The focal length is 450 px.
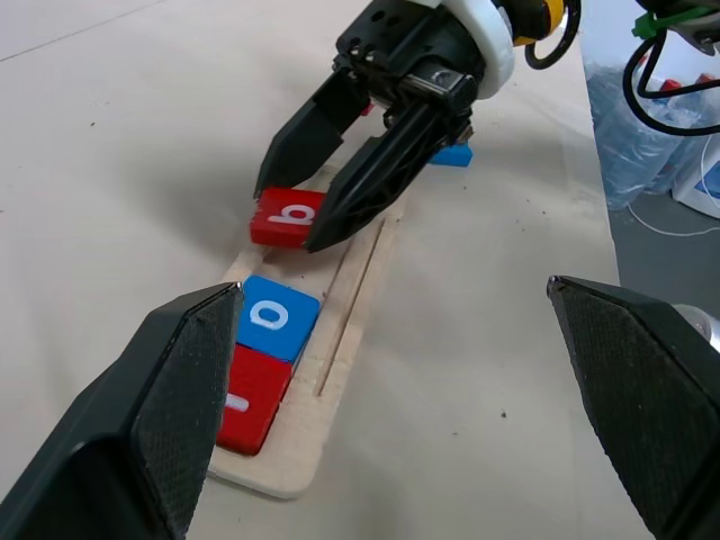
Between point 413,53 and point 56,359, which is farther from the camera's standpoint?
point 413,53

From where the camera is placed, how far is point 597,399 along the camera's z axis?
82 millimetres

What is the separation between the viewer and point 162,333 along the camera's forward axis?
0.07 metres

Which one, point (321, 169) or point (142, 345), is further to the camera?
point (321, 169)

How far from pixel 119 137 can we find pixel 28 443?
165mm

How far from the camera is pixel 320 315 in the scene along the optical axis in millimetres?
176

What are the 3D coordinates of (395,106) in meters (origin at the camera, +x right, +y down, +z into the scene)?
(0.015, -0.072, 0.193)

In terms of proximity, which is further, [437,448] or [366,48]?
[366,48]

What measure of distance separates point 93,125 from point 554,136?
32.0 centimetres

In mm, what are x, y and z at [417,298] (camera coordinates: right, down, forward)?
(26, 13, 200)

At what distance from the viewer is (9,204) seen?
0.619 ft

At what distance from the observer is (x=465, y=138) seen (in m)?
0.19

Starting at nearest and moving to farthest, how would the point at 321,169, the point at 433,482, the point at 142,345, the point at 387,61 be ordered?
1. the point at 142,345
2. the point at 433,482
3. the point at 387,61
4. the point at 321,169

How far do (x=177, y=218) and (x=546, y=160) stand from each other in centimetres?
25.4

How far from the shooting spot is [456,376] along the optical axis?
0.17 meters

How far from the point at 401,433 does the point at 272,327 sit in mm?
59

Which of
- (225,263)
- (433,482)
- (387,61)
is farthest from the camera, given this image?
(225,263)

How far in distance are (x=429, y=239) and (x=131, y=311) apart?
14.1 centimetres

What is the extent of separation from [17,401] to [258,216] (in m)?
0.10

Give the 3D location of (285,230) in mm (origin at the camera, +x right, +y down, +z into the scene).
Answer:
(-31, -16, 180)

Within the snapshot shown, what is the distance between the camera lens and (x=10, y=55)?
0.27 m

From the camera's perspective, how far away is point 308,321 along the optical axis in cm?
16.9

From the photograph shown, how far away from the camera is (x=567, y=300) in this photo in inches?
3.67
